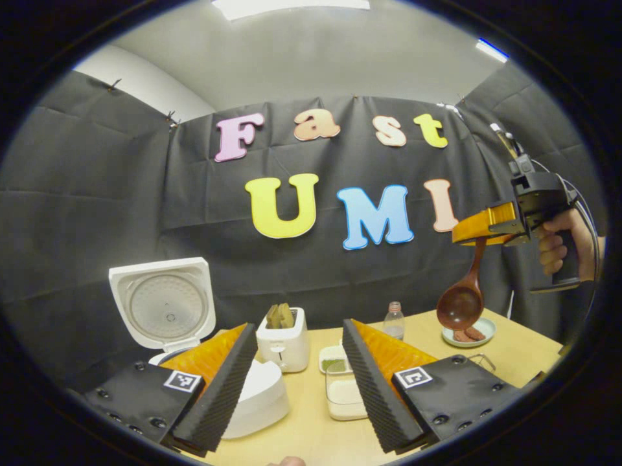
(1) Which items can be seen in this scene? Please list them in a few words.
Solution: Ladle, toaster, bottle, plate, containers, lidded white appliance, colourful letters, grippers.
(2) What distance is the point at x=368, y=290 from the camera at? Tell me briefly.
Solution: The depth of the point at x=368, y=290 is 93.0 cm.
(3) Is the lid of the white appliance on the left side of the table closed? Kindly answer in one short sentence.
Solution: No, the lid is standing open.
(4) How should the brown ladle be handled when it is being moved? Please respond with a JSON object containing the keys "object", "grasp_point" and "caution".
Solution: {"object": "brown ladle", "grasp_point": "the handle", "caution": "Keep the bowl level if it contains liquid, and avoid striking nearby items."}
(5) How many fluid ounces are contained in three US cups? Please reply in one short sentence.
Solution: Three US cups contain 24 US fluid ounces.
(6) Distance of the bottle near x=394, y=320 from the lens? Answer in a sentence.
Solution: From the viewpoint of this photo, the bottle near x=394, y=320 is 48.7 cm away.
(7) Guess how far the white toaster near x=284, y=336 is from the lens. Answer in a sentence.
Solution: The camera's distance to the white toaster near x=284, y=336 comes out to 50.5 cm.
